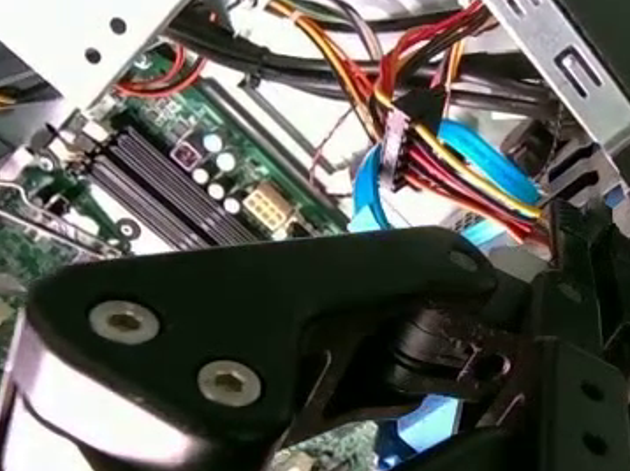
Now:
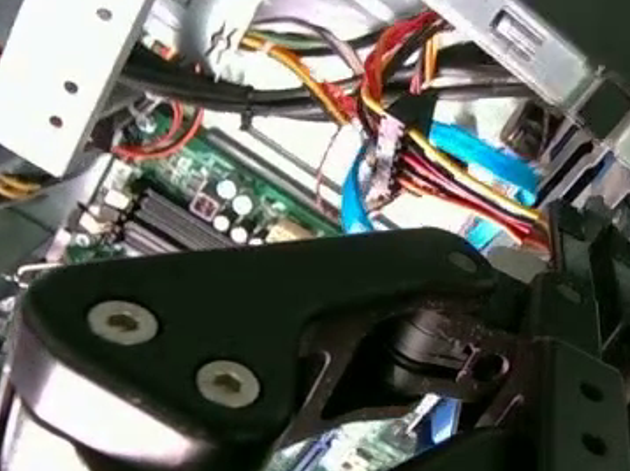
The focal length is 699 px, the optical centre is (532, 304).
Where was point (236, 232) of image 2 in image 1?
[214, 188]
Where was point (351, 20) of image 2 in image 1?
[373, 1]
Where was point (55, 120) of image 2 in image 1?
[92, 54]
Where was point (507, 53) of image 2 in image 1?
[562, 87]
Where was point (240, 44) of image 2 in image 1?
[267, 6]
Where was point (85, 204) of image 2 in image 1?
[56, 128]
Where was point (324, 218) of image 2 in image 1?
[308, 192]
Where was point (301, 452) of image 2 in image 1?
hidden
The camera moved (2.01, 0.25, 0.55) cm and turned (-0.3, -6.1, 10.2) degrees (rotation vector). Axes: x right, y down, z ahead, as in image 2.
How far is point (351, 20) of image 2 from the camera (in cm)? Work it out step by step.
In image 1: (373, 1)
Lens distortion: small
With the camera's turn undone = (373, 1) rotated by (0.3, 6.1, -10.2) degrees = (399, 29)
Disparity in x = 399 - 351 = 48 px
Pixels from centre = 399 - 532 = -133 px
Depth = (focal length · move right - pixels from centre · move ahead) / disparity = (699 · 2.01 - (-133) · 0.55) / 48 = (1404.99 - (-73.15)) / 48 = 1478.14 / 48 = 30.8 cm
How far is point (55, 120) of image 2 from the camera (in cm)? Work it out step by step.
In image 1: (92, 54)
Lens distortion: too large to triangulate
Estimated depth ≈ 16.2 cm
